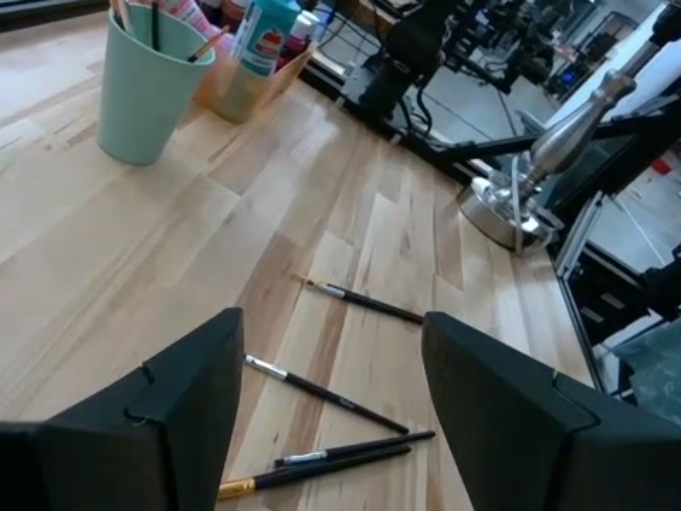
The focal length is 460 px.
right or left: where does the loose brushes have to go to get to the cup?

Left.

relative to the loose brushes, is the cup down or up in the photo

Up.

